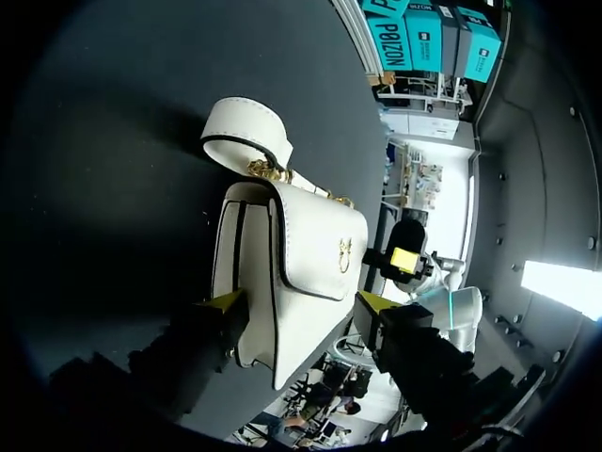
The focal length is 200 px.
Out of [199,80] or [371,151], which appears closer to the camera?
[199,80]

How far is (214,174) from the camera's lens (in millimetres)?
117

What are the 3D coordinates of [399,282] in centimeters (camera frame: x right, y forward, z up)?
(18.2, 32.4, -10.6)

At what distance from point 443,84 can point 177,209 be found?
13.151 feet

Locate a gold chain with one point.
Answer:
(268, 171)

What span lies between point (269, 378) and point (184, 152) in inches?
11.25

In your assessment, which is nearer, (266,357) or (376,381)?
(266,357)

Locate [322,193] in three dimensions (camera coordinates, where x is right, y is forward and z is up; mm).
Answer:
(27, 247, 39)

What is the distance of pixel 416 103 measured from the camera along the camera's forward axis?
2.91 m

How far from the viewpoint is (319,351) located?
38.5cm

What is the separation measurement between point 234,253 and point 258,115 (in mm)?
75

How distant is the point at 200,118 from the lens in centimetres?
9.7

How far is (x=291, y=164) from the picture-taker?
18.8 cm

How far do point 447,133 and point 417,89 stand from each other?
1322mm

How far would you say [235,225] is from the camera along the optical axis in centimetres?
10.7

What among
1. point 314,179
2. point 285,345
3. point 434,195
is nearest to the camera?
point 285,345

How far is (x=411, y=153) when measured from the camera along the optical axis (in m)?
4.37

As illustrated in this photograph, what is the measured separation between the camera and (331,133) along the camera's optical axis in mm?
257
